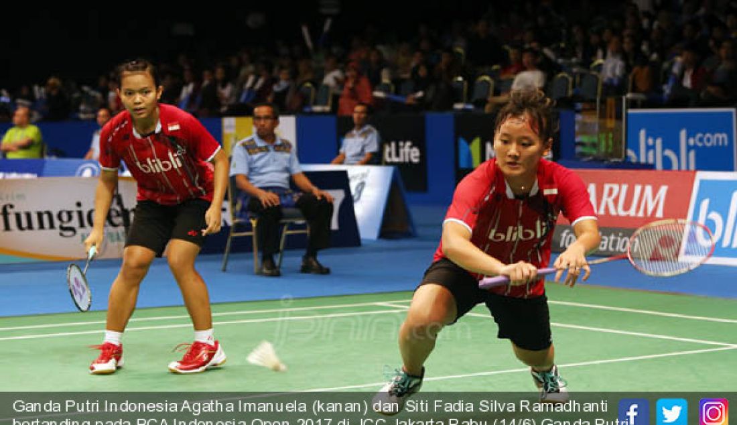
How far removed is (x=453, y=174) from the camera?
2053cm

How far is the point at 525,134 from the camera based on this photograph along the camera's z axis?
5.37 metres

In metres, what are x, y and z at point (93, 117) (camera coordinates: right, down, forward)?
(-5.73, -1.98, 26.34)

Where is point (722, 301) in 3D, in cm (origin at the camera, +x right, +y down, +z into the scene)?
(285, 71, 1017)

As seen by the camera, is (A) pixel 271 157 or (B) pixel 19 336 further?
(A) pixel 271 157

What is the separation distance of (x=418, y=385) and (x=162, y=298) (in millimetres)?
5550

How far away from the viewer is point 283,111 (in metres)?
24.3

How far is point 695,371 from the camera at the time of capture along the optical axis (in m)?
7.11

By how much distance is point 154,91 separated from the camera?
7.24 meters

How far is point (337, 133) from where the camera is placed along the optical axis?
22.1 metres

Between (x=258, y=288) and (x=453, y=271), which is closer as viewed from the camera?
(x=453, y=271)

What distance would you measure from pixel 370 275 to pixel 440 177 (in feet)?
28.2

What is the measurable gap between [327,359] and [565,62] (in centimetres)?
1479

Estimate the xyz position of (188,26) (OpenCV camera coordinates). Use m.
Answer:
(-4.76, -4.92, 33.44)

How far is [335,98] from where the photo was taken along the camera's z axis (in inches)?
934

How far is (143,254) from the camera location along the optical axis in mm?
7293

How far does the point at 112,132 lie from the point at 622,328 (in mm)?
3773

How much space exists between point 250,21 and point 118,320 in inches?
1032

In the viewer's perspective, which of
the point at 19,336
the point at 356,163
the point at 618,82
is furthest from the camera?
the point at 618,82

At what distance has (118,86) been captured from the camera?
24.0 feet

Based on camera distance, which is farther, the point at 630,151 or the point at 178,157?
the point at 630,151

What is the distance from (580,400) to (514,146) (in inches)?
60.7

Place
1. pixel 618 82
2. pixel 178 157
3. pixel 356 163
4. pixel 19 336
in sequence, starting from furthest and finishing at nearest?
pixel 618 82 > pixel 356 163 > pixel 19 336 > pixel 178 157
